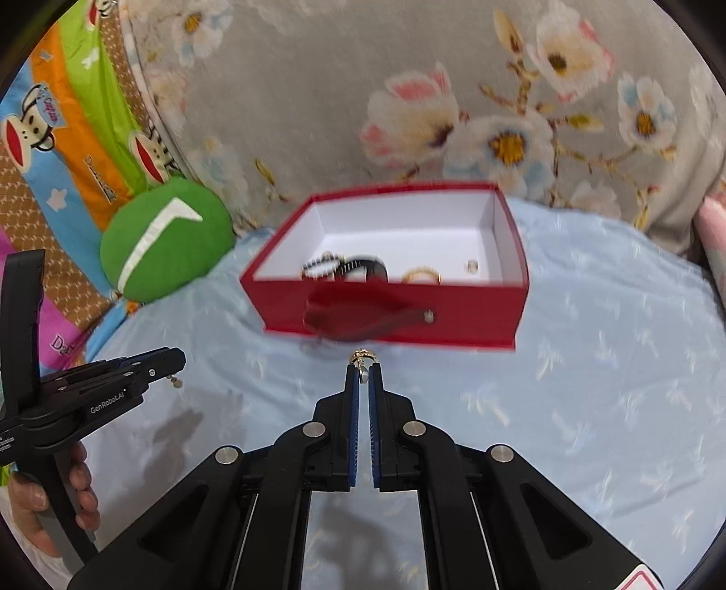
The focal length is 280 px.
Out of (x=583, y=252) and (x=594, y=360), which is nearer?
(x=594, y=360)

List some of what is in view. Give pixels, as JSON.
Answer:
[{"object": "red strap handle", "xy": [368, 320]}]

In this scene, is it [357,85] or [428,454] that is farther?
[357,85]

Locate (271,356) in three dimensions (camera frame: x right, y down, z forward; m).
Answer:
(-0.118, 0.064, 0.337)

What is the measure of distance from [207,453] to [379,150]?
52.2 cm

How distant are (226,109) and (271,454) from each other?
605 millimetres

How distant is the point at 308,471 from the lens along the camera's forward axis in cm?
6.6

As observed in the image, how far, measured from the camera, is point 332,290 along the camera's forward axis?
290 millimetres

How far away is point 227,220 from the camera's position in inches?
24.65

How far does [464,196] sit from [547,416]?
1.131 feet

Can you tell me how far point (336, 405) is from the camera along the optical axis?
94 millimetres

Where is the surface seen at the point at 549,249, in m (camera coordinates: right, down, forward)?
(0.296, -0.089, 0.377)

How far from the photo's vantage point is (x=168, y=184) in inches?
21.69

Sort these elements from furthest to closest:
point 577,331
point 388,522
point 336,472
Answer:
point 577,331 > point 388,522 > point 336,472

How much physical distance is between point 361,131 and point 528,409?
481 mm

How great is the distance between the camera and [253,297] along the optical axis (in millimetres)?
338

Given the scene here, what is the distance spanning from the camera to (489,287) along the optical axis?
9.17 inches

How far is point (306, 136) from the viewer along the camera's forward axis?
45.0cm
